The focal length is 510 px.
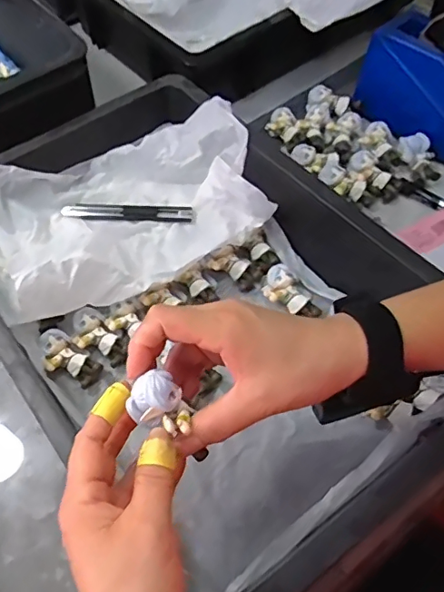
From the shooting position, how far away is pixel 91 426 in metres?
0.268

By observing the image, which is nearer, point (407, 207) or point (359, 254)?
point (359, 254)

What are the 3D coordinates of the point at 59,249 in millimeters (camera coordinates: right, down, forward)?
(-158, -44, 481)

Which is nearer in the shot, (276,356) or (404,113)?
(276,356)

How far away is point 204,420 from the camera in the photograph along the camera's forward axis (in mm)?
283

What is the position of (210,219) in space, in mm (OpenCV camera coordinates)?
(-14, -74, 513)

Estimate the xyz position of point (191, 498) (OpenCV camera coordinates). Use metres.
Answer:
(-0.024, 0.158, 0.382)

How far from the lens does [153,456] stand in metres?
0.263

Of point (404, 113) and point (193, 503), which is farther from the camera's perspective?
point (404, 113)

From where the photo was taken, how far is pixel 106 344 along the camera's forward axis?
1.454 ft

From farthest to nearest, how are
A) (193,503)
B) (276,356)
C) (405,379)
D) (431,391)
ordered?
(431,391), (193,503), (405,379), (276,356)

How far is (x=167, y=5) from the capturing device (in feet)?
2.256

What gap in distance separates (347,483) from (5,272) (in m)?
0.358

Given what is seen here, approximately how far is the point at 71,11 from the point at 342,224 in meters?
0.543

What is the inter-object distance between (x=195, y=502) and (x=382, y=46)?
49.4cm

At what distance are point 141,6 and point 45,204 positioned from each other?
33.9cm

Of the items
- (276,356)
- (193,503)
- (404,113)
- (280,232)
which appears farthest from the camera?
(404,113)

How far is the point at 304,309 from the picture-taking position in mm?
479

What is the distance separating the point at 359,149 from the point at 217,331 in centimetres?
39.4

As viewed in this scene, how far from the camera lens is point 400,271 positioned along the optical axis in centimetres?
42.4

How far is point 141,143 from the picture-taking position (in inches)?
20.69

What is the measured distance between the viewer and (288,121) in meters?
0.616

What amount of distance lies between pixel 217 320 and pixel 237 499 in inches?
7.01
